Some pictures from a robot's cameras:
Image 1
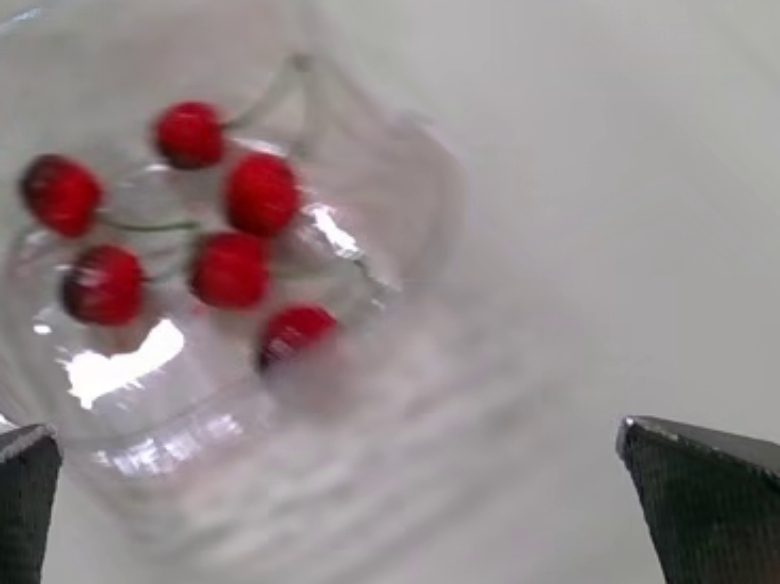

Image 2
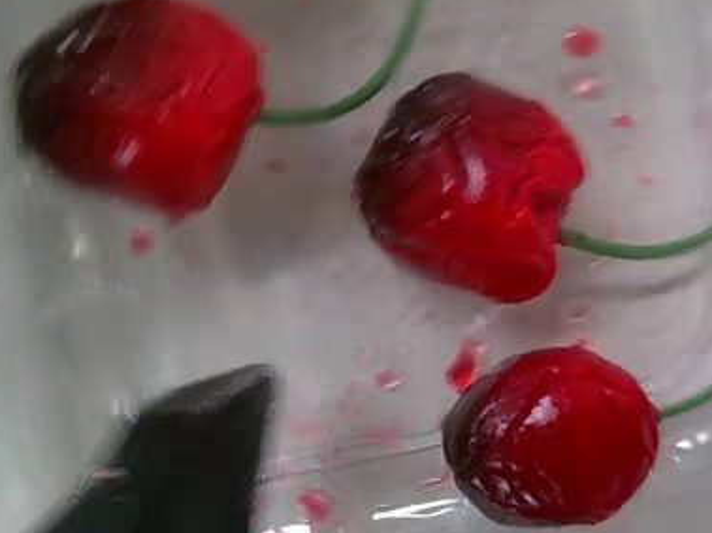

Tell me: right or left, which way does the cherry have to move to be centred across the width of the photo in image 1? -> right
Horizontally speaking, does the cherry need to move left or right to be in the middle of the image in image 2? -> left
